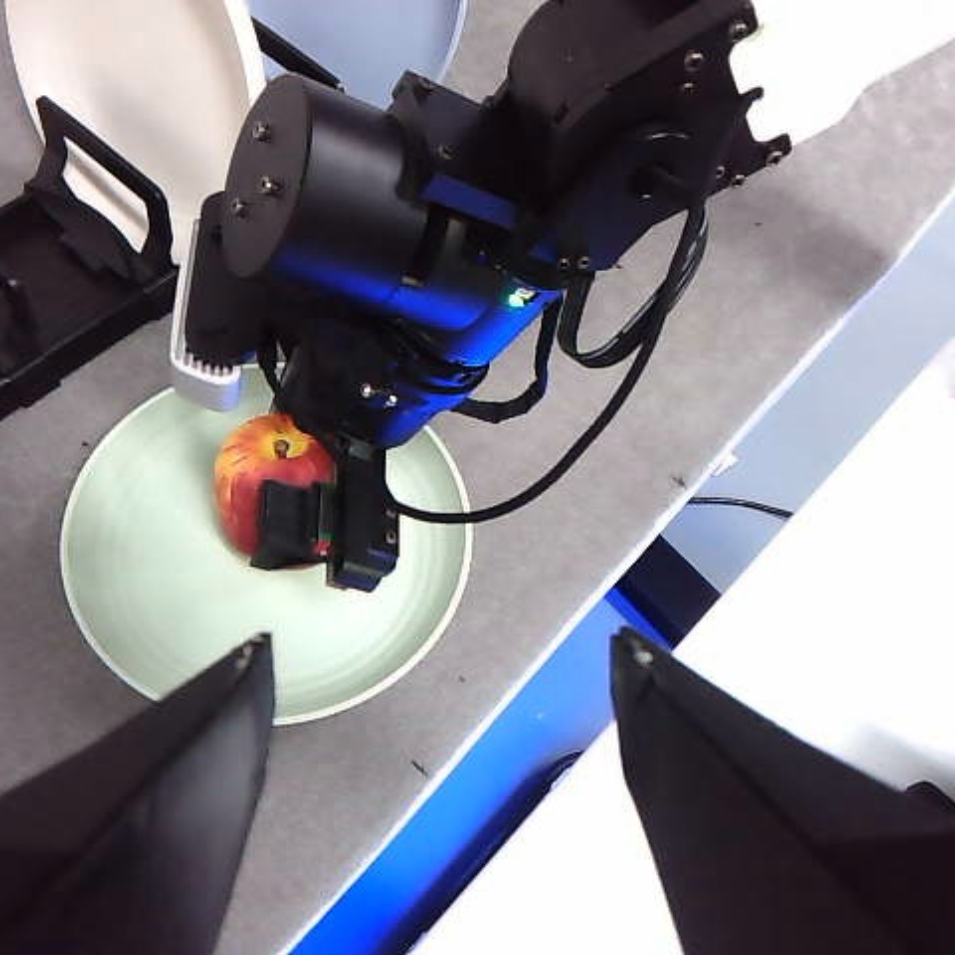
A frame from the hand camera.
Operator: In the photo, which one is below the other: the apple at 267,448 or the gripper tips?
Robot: the gripper tips
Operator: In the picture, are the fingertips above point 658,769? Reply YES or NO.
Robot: YES
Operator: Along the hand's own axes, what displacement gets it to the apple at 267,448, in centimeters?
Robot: left by 8.4 centimeters, down by 6.6 centimeters and forward by 29.3 centimeters
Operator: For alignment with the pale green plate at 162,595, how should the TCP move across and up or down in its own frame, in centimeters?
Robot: left by 14.1 centimeters and down by 14.1 centimeters
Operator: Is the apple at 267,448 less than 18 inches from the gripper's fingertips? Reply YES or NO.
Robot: YES
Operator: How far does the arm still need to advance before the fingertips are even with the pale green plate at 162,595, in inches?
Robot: 11.3 inches
